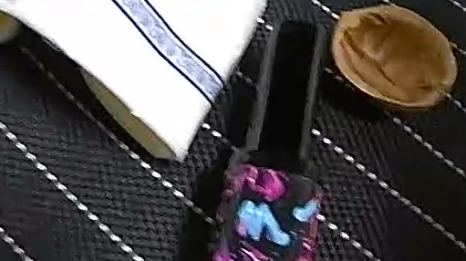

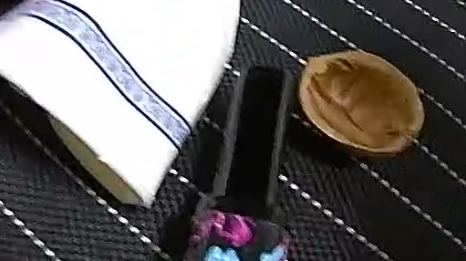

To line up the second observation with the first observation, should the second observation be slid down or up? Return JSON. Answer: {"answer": "up"}
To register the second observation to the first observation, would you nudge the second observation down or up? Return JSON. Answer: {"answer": "up"}
